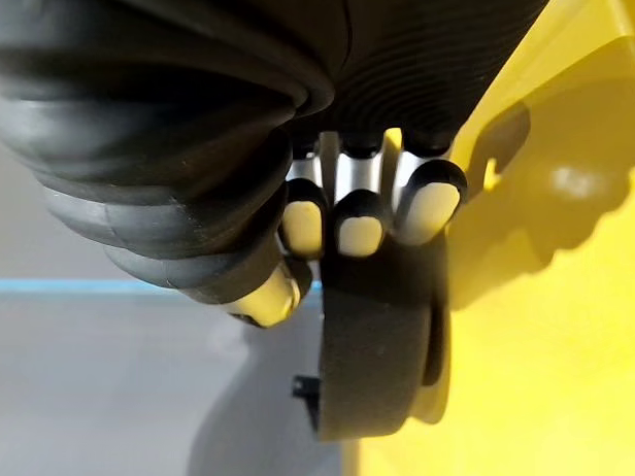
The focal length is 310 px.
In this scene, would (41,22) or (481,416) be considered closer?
(41,22)

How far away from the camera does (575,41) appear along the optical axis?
127mm

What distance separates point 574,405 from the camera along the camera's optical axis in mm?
110

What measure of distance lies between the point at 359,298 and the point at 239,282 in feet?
0.196

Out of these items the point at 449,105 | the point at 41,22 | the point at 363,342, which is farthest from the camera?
the point at 363,342

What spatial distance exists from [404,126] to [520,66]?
9.8 cm

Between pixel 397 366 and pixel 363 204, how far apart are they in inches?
2.92

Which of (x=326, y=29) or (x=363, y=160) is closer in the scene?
(x=326, y=29)

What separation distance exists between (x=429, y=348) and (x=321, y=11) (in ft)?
0.494

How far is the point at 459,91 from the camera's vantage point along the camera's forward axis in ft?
0.272

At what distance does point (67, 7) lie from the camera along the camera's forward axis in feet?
0.113

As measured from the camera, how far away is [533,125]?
14.0 cm

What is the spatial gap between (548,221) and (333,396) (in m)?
0.114

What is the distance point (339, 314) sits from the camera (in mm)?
122

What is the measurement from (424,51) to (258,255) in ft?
0.193

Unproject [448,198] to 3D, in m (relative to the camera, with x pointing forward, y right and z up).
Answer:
(0.108, 0.045, 0.014)

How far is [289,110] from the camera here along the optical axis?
0.062 meters

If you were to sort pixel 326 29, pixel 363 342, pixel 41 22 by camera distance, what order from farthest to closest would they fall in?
pixel 363 342
pixel 326 29
pixel 41 22

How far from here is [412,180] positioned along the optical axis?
0.355 feet

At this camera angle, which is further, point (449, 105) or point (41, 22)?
point (449, 105)

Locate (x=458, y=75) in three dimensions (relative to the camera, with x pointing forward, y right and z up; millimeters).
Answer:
(78, 34, 39)

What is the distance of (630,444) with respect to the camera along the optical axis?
93 mm

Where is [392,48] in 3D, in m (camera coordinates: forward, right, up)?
(0.068, 0.016, 0.040)
